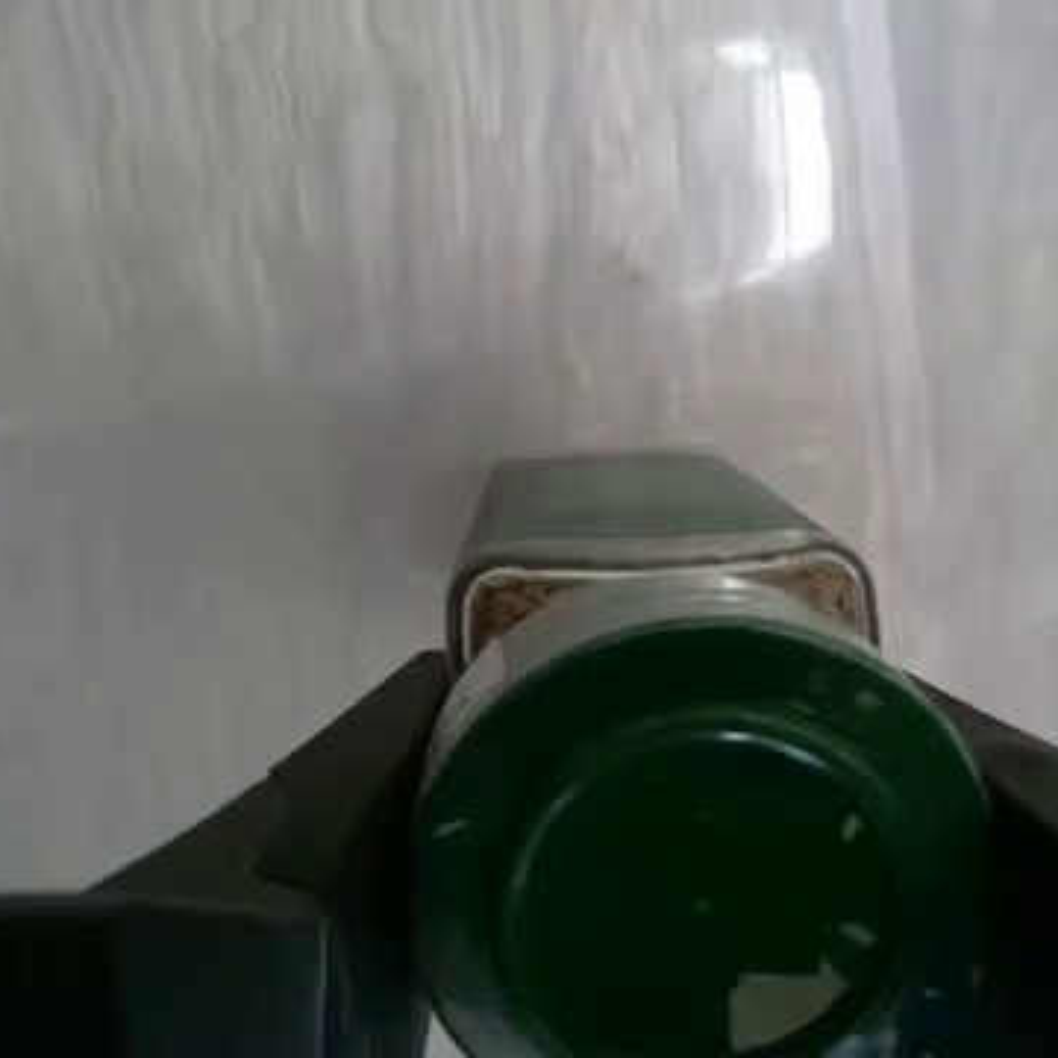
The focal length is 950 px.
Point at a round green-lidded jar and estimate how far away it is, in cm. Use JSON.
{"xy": [703, 812], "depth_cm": 7.1}
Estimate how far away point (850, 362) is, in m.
0.168
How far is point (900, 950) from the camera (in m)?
0.072
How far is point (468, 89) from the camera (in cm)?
15.9
